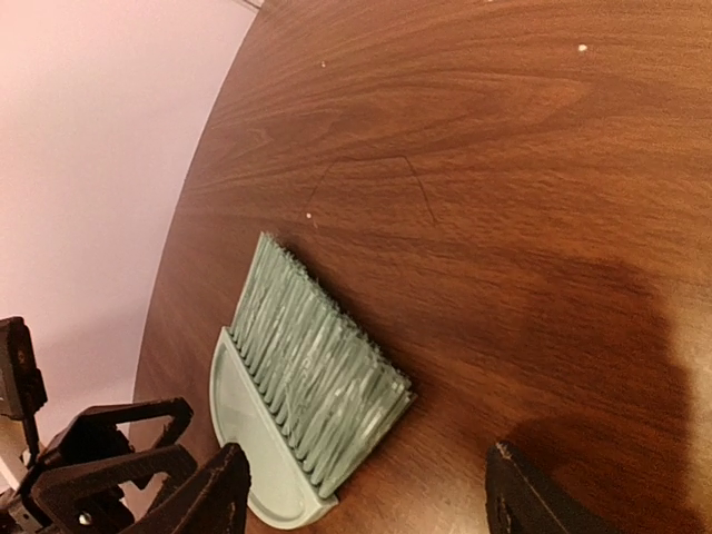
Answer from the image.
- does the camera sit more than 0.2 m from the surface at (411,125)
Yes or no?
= No
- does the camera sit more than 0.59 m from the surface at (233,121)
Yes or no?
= No
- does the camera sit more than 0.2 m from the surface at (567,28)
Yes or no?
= No
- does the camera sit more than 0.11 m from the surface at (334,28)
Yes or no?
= Yes
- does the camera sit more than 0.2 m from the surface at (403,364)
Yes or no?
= No
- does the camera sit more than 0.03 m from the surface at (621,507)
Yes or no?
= Yes
